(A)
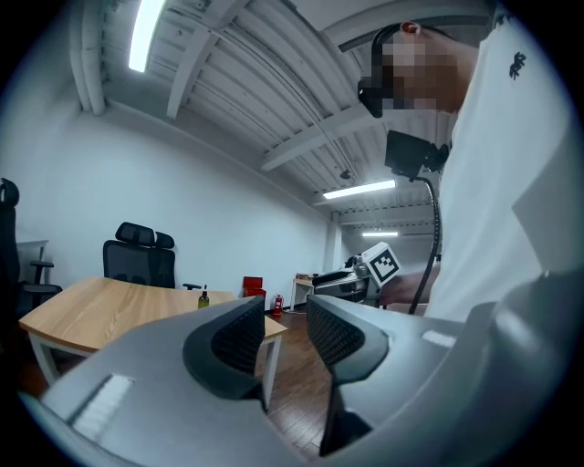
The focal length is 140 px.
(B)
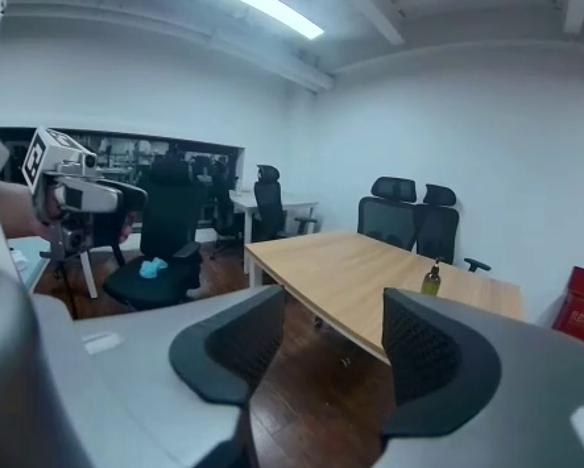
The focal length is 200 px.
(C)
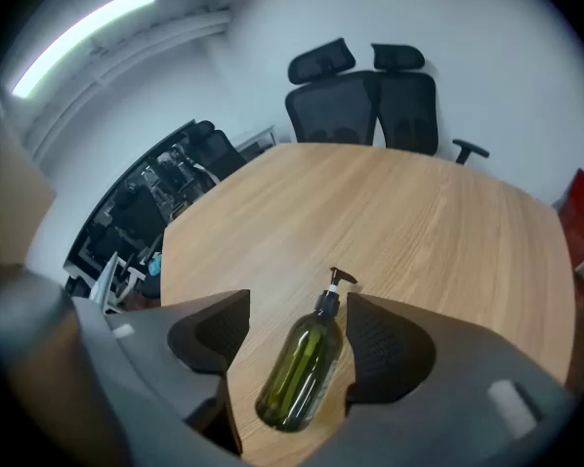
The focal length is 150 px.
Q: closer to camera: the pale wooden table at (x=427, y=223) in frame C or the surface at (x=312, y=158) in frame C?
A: The pale wooden table at (x=427, y=223) in frame C.
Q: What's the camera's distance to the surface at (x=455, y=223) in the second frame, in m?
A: Around 1.13 m.
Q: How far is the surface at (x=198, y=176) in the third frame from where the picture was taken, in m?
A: Around 1.36 m.
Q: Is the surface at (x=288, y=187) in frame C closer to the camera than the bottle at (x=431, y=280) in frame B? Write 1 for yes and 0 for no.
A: 1
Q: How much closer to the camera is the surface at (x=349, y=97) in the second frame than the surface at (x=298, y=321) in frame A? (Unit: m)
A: 0.34 m.
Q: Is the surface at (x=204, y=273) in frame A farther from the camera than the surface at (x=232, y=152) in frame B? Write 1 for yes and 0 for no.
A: 0
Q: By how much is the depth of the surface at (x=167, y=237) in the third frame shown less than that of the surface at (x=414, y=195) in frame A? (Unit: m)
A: 1.82 m.
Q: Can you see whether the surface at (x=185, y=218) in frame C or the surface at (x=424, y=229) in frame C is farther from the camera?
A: The surface at (x=185, y=218) in frame C.
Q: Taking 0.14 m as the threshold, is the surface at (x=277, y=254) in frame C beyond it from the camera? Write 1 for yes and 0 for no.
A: 1
